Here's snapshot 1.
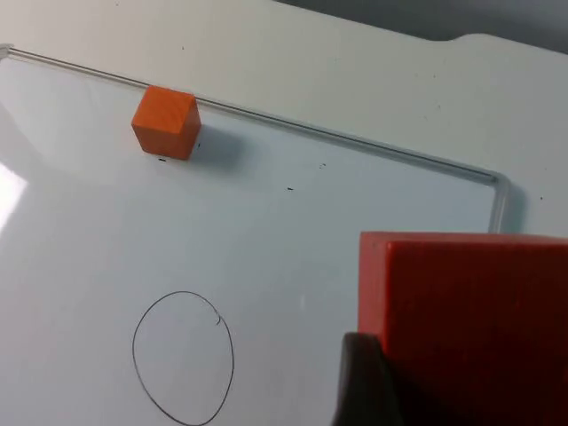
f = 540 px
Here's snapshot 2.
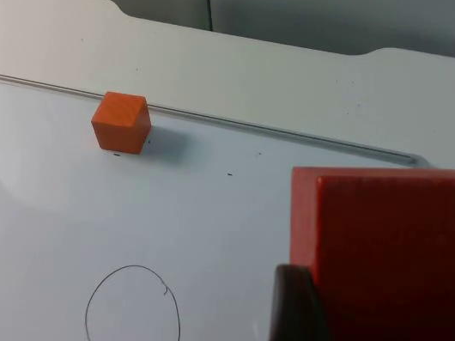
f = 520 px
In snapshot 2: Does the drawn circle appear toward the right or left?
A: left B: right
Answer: A: left
